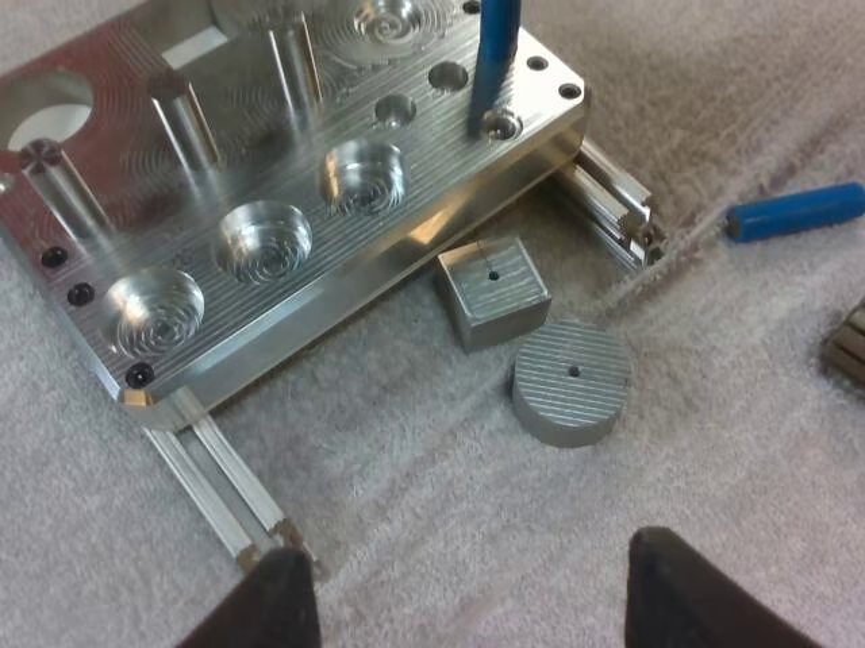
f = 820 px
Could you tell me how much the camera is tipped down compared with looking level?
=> 63 deg.
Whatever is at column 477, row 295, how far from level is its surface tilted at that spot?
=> 2 deg.
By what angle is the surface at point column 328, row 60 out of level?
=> 0 deg.
